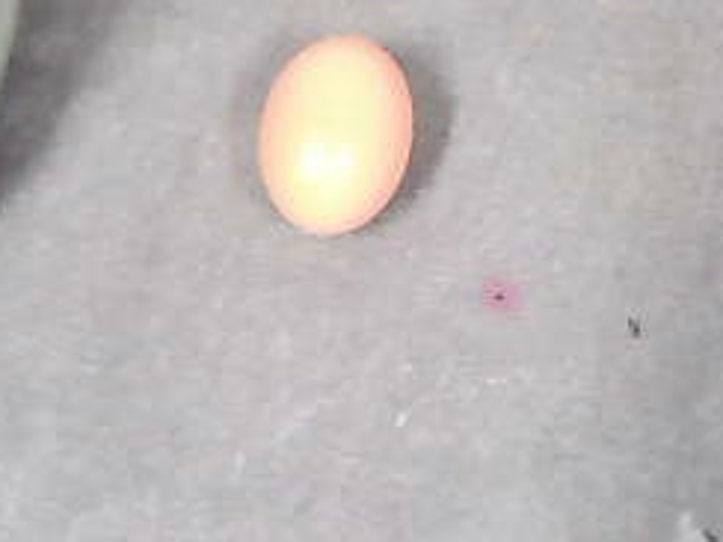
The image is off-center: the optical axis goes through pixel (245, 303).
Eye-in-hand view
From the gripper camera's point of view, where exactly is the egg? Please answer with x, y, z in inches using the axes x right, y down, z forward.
(1.0, -2.0, 14.2)
